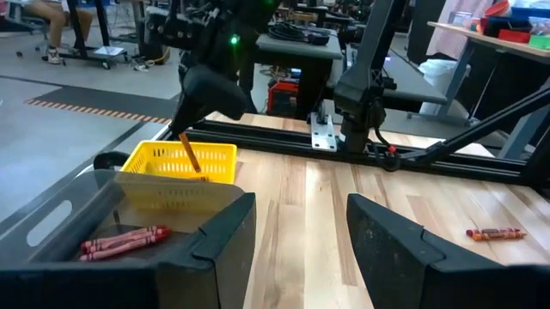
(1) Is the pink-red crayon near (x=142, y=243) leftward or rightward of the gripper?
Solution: left
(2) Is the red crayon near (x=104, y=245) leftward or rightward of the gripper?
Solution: left
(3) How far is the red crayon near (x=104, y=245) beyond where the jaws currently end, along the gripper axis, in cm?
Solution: 16.8 centimeters
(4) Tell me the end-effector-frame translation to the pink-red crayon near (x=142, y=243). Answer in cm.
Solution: 17.1 centimeters left, 15.3 centimeters down and 17.7 centimeters forward
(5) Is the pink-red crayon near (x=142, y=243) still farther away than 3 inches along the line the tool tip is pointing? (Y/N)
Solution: Y
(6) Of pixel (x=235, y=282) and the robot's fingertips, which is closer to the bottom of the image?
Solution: pixel (x=235, y=282)
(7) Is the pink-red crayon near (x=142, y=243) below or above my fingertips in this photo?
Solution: below
